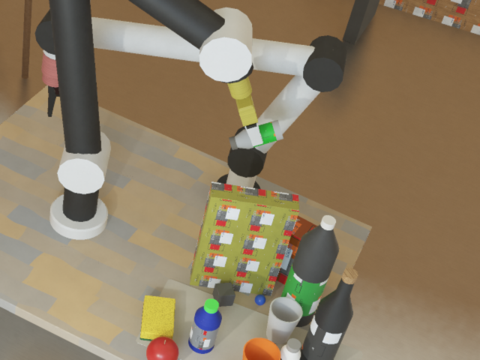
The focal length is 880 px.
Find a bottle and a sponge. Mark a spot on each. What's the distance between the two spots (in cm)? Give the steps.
Bottle: at (205, 327), depth: about 188.1 cm
Sponge: at (157, 318), depth: about 195.5 cm
Difference across the image: about 10.9 cm
Depth difference = 195.5 - 188.1 = 7.4 cm
Total distance = sqrt(difference across the image^2 + depth difference^2) = sqrt(10.9^2 + 7.4^2) = 13.2 cm
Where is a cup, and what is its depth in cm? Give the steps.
Pixel: (283, 319)
Opposite edges: (281, 343), (287, 298)
Size in the image = sqrt((287 - 281)^2 + (343 - 298)^2) = 45 px
Physical size: about 10.4 cm
Depth = focal length * physical size / size in the image = 880 * 10.4 / 45 = 203.4 cm
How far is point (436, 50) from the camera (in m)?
4.458
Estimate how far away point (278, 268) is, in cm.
204.6
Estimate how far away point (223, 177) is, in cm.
234.7
